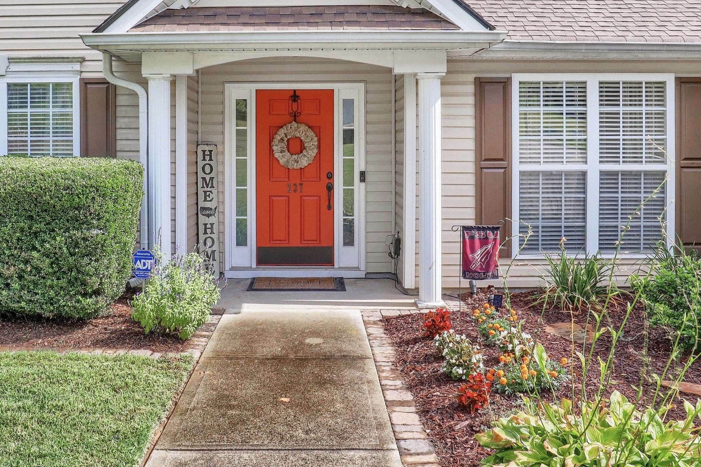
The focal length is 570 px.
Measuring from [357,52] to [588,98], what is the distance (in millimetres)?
2789

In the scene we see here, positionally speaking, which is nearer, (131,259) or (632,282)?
(632,282)

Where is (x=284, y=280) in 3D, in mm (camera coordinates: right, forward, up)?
(-818, 6947, -533)

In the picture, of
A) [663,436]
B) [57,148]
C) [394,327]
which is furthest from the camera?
[57,148]

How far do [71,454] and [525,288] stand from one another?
16.4ft

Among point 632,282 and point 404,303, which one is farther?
point 404,303

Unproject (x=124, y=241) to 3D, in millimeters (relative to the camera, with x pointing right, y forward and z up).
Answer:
(-2131, 5252, -60)

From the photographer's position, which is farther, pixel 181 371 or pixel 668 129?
pixel 668 129

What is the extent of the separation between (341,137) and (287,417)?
13.8 ft

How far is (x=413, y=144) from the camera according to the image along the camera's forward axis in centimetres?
585

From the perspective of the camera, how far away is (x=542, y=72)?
6.33 metres

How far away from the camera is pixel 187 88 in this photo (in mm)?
6220

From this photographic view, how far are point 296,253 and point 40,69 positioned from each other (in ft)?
12.4

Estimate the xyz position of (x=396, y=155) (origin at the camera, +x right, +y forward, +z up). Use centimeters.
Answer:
(54, 705, 99)

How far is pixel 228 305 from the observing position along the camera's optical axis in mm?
5917

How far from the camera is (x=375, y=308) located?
234 inches

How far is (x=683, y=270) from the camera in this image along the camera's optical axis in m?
5.24

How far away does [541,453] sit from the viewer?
8.31 ft

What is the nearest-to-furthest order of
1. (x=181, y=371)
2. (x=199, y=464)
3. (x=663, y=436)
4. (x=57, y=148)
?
(x=663, y=436), (x=199, y=464), (x=181, y=371), (x=57, y=148)

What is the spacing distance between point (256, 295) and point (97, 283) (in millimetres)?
1810

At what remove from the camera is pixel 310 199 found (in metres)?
7.25

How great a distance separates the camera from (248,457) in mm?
3136

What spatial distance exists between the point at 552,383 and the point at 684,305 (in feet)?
6.90
